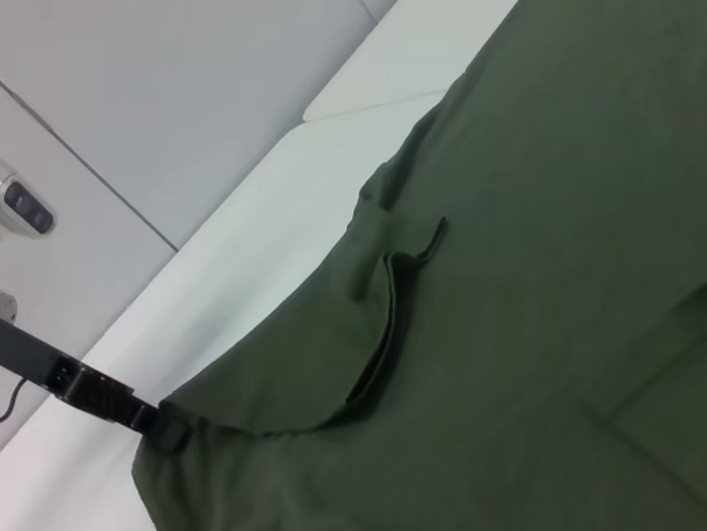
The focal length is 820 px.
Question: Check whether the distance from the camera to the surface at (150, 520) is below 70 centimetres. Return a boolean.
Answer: True

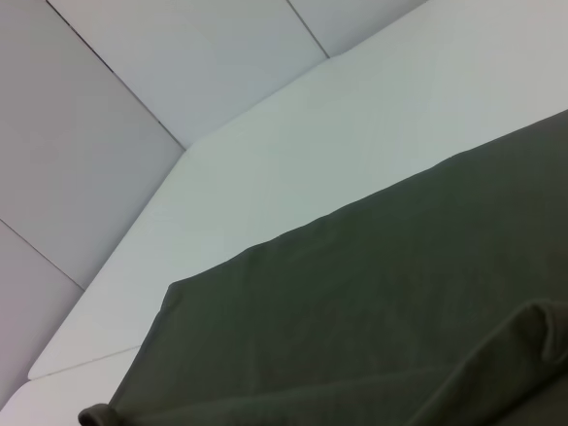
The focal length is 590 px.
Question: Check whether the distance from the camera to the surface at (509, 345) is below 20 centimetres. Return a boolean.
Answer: False

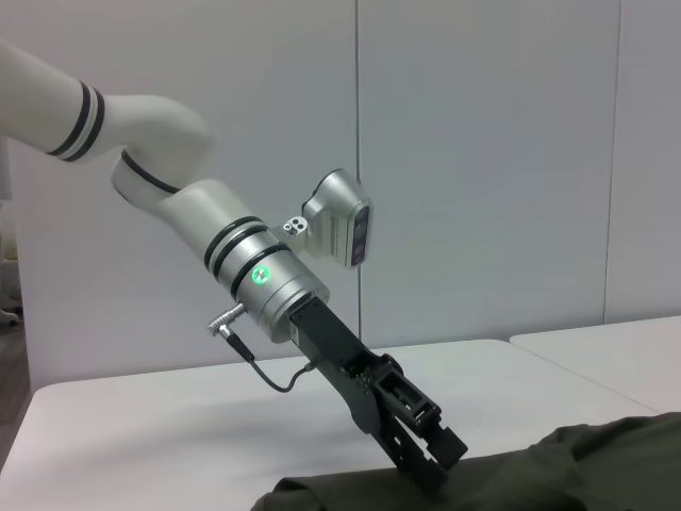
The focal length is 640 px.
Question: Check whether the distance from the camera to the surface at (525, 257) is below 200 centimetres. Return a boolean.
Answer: True

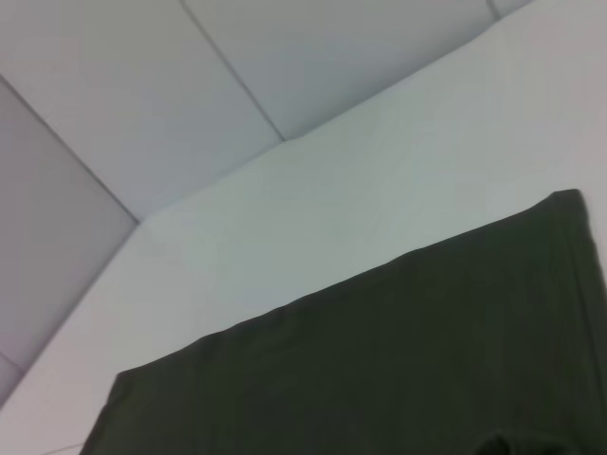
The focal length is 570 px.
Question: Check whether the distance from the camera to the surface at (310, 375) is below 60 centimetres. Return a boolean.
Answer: True

